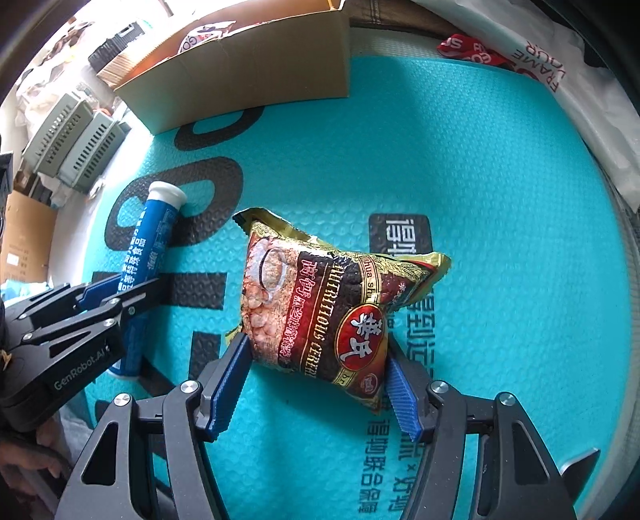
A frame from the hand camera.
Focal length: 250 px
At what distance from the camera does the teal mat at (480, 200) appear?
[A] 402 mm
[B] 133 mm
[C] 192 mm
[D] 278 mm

B

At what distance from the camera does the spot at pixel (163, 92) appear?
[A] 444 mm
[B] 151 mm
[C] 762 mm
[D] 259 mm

B

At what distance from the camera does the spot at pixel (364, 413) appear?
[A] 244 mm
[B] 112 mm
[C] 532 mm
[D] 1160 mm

B

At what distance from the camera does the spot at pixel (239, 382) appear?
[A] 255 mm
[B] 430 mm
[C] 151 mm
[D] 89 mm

D

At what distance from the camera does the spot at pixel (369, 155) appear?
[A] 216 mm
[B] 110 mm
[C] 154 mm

C

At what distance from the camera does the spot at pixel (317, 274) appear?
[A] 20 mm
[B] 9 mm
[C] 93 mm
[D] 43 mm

C

